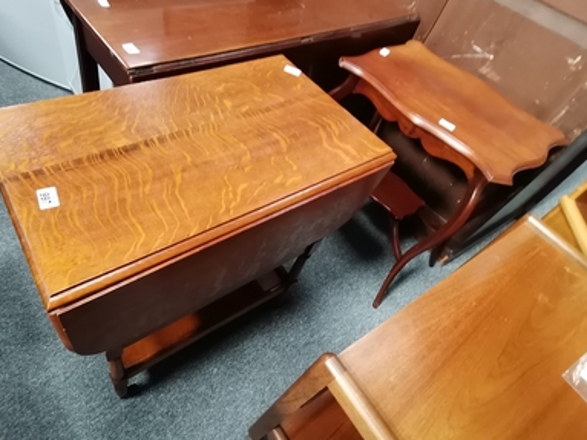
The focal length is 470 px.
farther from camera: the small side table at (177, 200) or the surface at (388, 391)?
The small side table at (177, 200) is deeper.

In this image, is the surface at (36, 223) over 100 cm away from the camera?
nope

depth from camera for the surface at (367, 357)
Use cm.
Around 66.5 cm.

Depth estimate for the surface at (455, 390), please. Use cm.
Maybe 64.9 cm.

